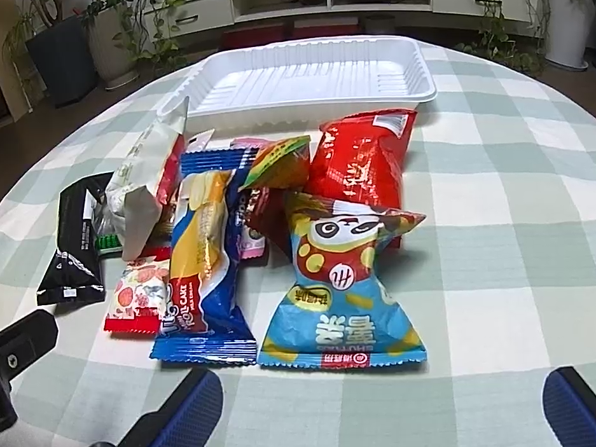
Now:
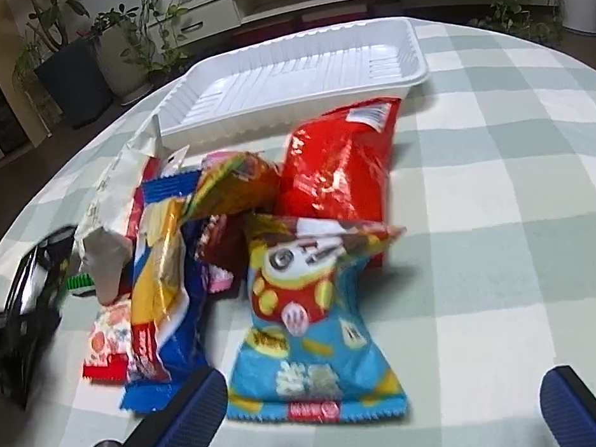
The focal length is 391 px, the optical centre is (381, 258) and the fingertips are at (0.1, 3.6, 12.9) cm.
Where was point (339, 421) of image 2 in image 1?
[368, 368]
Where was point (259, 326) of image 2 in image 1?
[303, 284]
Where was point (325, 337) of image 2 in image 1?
[367, 293]
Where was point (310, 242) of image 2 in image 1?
[349, 218]
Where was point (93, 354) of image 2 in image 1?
[118, 308]
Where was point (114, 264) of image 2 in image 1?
[145, 226]
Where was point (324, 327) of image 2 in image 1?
[367, 284]
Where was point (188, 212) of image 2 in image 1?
[244, 181]
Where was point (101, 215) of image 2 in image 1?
[132, 178]
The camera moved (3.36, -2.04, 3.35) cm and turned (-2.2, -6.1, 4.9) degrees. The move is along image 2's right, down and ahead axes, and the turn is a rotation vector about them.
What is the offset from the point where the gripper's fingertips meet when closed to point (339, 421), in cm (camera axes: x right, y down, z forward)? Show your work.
In image 1: (368, 368)
Lens distortion: small
With the camera's turn undone = (368, 368) rotated by (2.2, 6.1, -4.9) degrees = (418, 351)
Disparity in x = 418 - 339 = 79 px
Pixels from centre = 418 - 381 = 37 px
Depth = (focal length × move right - pixels from centre × move ahead) / disparity = (391 × 3.36 - 37 × 3.35) / 79 = (1313.76 - 123.95) / 79 = 1189.81 / 79 = 15.1 cm
Right of the camera ≈ -1.8 cm
Down from the camera ≈ 6.8 cm
Offset = (right, down, depth) - fingertips = (-1.8, 6.8, 15.1) - (0.1, 3.6, 12.9) = (-1.9, 3.2, 2.2) cm
Would closing now pinch that exact spot? no
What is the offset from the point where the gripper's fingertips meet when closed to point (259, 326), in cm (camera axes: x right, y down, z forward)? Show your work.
In image 1: (303, 284)
Lens distortion: small
With the camera's turn undone = (303, 284) rotated by (2.2, 6.1, -4.9) degrees = (347, 273)
Disparity in x = 347 - 259 = 88 px
Pixels from centre = 347 - 381 = -34 px
Depth = (focal length × move right - pixels from centre × move ahead) / disparity = (391 × 3.36 - (-34) × 3.35) / 88 = (1313.76 - (-113.9)) / 88 = 1427.66 / 88 = 16.2 cm
Right of the camera ≈ -5.3 cm
Down from the camera ≈ 2.9 cm
Offset = (right, down, depth) - fingertips = (-5.3, 2.9, 16.2) - (0.1, 3.6, 12.9) = (-5.4, -0.7, 3.3) cm
Would closing now pinch that exact spot? no
